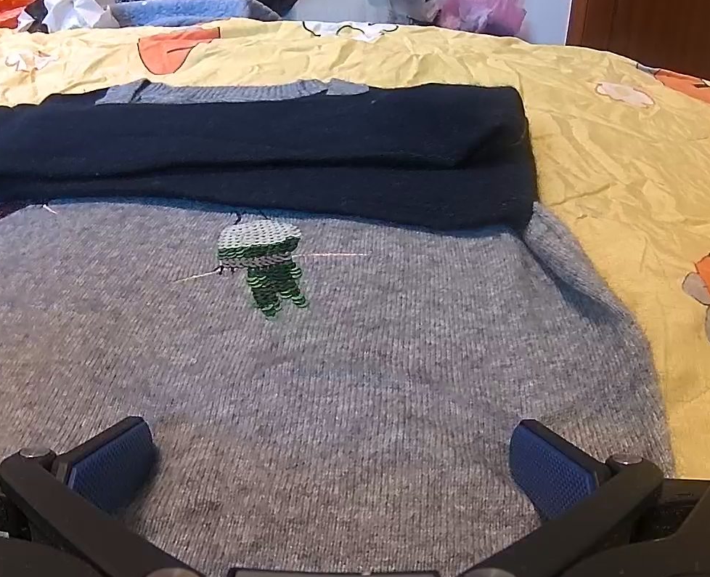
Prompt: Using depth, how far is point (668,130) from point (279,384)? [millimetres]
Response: They're about 375 millimetres apart.

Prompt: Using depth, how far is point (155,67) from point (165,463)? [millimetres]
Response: They're about 399 millimetres apart.

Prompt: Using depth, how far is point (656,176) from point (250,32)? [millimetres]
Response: They're about 425 millimetres apart.

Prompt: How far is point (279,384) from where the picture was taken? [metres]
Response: 0.156 metres or so.

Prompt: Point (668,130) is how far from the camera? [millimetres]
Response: Roughly 364 millimetres from the viewpoint.

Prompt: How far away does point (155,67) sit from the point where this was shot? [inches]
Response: Somewhere near 16.7 inches.

